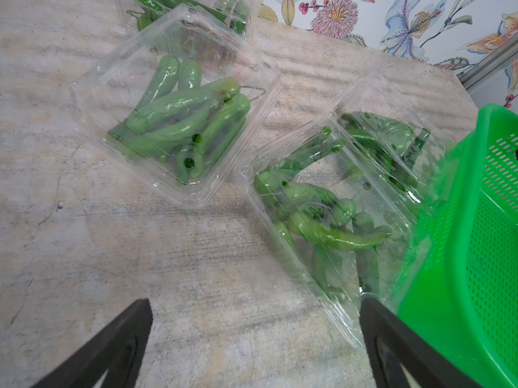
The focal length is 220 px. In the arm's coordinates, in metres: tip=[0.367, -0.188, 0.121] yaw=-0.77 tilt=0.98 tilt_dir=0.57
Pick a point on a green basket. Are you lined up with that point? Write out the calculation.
Green basket: pixel (485, 305)
Where the gripper would land if lowered straight down: (216, 310)
Gap right in the picture: about 0.347 m
Gap up in the picture: about 0.003 m
Picture right, in the arm's axes = (cos(yaw), sin(yaw)) = (cos(-0.77), sin(-0.77)) = (0.718, -0.696)
Picture up, in the arm's axes = (-sin(yaw), cos(yaw)) = (0.696, 0.718)
Move = gap right * picture right + gap up * picture up = 0.347 * (0.718, -0.696) + 0.003 * (0.696, 0.718) = (0.251, -0.239) m
New position = tip + move = (0.367, -0.188) + (0.251, -0.239) = (0.618, -0.427) m
Length of the move = sqrt(0.251^2 + (-0.239)^2) = 0.347 m
Lined up (within 0.02 m)? 0.347 >= 0.02, so no
